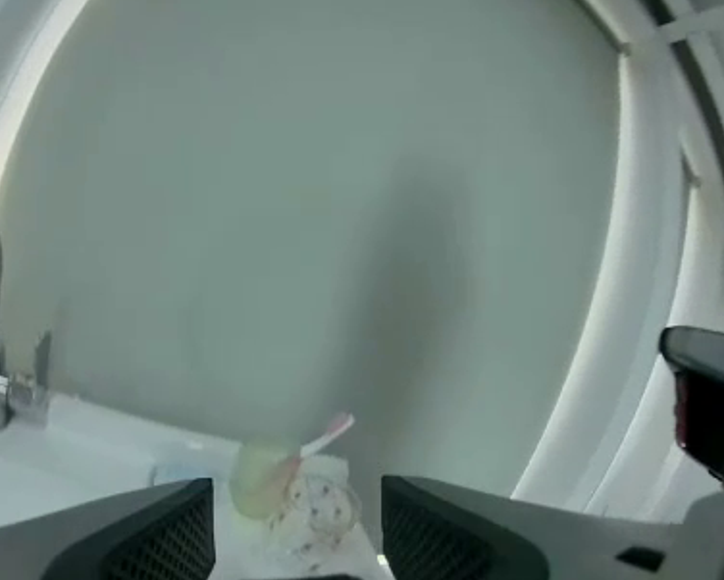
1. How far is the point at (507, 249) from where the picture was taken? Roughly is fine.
73 cm
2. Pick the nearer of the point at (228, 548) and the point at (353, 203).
the point at (228, 548)
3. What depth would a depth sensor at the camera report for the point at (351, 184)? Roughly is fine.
56 cm
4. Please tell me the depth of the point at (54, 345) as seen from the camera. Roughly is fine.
35 cm
